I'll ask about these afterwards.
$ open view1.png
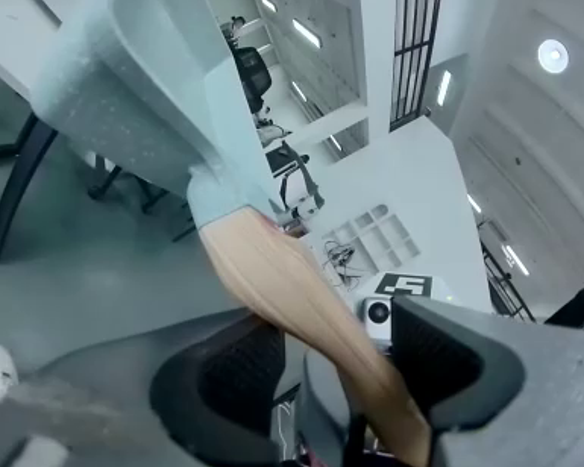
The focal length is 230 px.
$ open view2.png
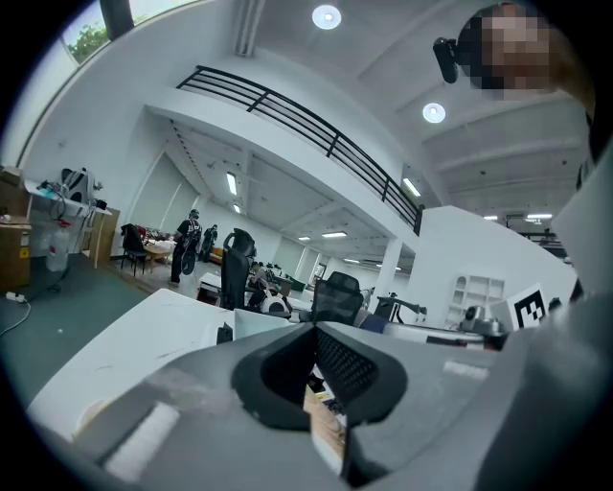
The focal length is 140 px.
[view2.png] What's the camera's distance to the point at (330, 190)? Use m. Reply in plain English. Seen from the camera, the point at (330, 190) lies at a depth of 2.20 m.
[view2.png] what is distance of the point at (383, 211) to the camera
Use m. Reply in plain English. The range from the camera to the point at (383, 211) is 2.59 m.
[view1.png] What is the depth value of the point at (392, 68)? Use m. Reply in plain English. By my estimate, the point at (392, 68) is 2.28 m from the camera.
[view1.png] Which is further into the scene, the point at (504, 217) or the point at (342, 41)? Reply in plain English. Of the pair the point at (504, 217) and the point at (342, 41), the one farther out is the point at (504, 217).
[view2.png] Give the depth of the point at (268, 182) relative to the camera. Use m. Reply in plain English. The depth of the point at (268, 182) is 2.99 m.
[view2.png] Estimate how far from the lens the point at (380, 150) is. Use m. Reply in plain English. The distance between the camera and the point at (380, 150) comes out to 2.86 m.
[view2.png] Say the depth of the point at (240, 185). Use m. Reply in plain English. From the lens, the point at (240, 185) is about 3.46 m away.
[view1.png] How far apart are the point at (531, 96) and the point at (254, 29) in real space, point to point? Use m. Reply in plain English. The distance from the point at (531, 96) to the point at (254, 29) is 6.85 m.
